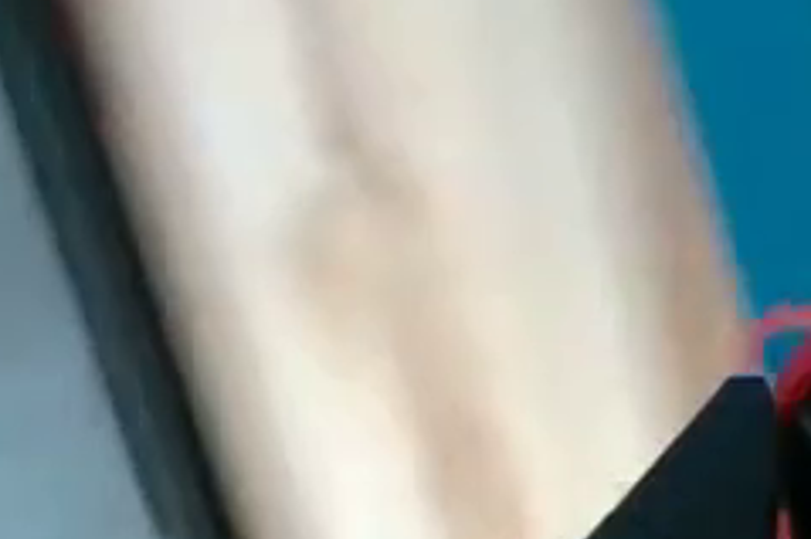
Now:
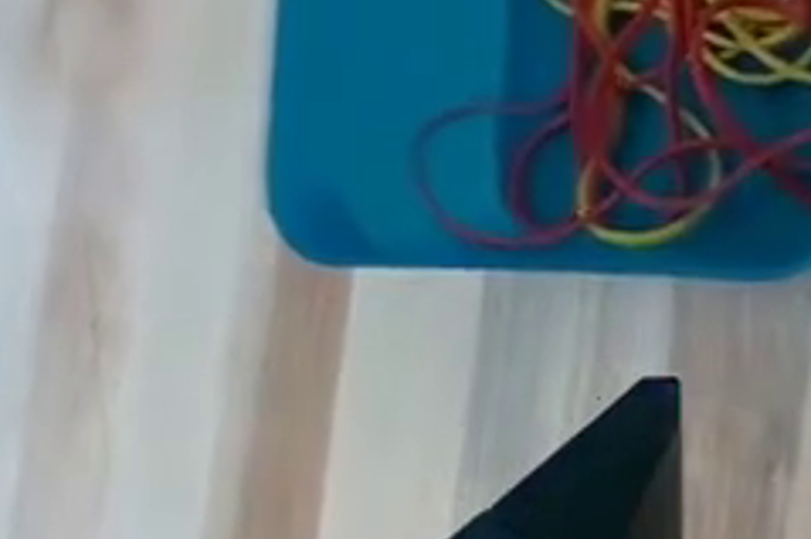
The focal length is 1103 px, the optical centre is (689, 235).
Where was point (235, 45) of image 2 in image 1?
[552, 229]
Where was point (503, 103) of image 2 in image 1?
out of view
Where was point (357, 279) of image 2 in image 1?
hidden
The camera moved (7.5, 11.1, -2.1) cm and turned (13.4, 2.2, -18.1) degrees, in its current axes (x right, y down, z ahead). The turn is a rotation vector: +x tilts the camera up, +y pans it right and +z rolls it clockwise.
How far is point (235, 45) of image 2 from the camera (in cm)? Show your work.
In image 1: (552, 229)
Lens distortion: small
Without the rotation = (552, 229) rotated by (-13.4, -2.2, 18.1) degrees = (473, 437)
Shift in y = 437 - 45 = 392 px
Pixels from centre = 437 - 235 = 202 px
Depth = (focal length * move down - pixels from centre * move ahead) / shift = (1103 * 11.1 - 202 * (-2.1)) / 392 = (12243.3 - (-424.2)) / 392 = 12667.5 / 392 = 32.3 cm
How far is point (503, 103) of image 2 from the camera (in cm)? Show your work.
In image 1: out of view, so can't triangulate
Estimated depth ~ 27.2 cm
